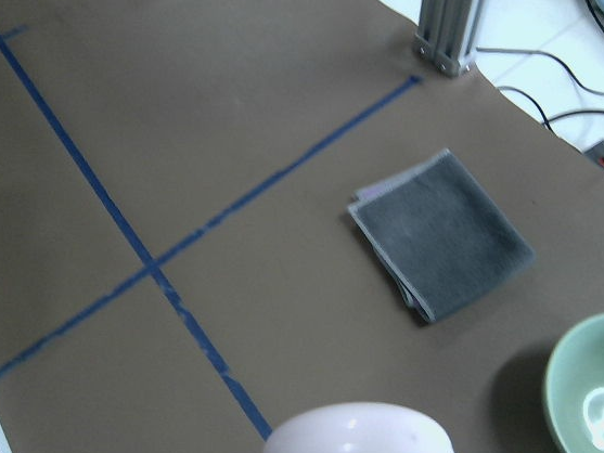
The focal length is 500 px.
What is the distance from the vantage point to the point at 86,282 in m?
0.48

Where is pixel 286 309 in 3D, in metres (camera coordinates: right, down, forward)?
(-0.013, 0.074, 0.449)

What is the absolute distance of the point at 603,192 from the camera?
0.47 metres

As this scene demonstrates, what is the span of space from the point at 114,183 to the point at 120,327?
0.16m

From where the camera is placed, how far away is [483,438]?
385 mm

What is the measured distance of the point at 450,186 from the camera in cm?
47.5

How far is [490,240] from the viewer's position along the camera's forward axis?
17.47 inches

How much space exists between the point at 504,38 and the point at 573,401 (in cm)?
53.0

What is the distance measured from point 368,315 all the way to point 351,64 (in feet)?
0.98

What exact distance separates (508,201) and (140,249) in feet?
1.17

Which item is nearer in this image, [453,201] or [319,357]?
[319,357]

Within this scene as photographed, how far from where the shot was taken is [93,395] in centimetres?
43.0

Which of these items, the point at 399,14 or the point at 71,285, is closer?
the point at 71,285

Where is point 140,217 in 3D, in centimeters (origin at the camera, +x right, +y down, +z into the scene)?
(-16.2, -0.9, 50.7)

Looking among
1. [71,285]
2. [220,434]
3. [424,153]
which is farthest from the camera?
[424,153]

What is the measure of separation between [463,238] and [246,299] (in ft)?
0.67

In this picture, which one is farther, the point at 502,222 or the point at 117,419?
the point at 502,222

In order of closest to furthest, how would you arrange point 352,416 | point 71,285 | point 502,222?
point 352,416 < point 502,222 < point 71,285

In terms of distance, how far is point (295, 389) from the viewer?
1.365 ft

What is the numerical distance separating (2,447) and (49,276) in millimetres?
150

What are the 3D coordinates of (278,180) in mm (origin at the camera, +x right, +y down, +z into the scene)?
(-24, -47, 512)

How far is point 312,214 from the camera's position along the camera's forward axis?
491 mm

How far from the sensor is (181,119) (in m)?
0.56
